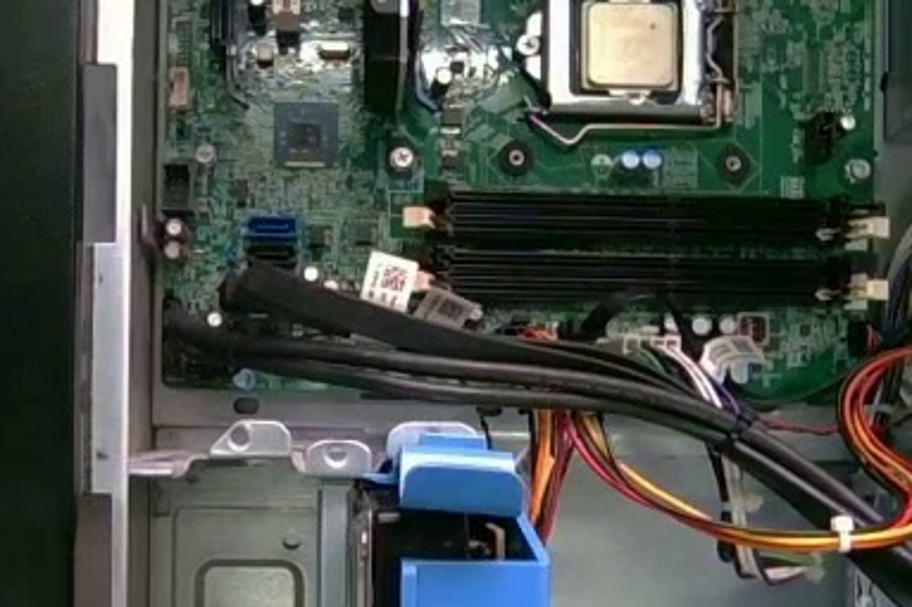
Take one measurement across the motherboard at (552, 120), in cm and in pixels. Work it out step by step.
Physical size ~ 24.5 cm
Edge pixels: (165, 120), (875, 120)
Size in pixels = 875 - 165 = 710 px
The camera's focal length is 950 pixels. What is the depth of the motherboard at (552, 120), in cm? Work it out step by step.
Depth = focal length * physical size / size in pixels = 950 * 24.5 / 710 = 32.8 cm
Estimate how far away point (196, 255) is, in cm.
31.6
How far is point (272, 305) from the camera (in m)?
0.261
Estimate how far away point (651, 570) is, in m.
0.338
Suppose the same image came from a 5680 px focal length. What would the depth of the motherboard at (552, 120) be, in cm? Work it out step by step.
Depth = focal length * physical size / size in pixels = 5680 * 24.5 / 710 = 196.0 cm
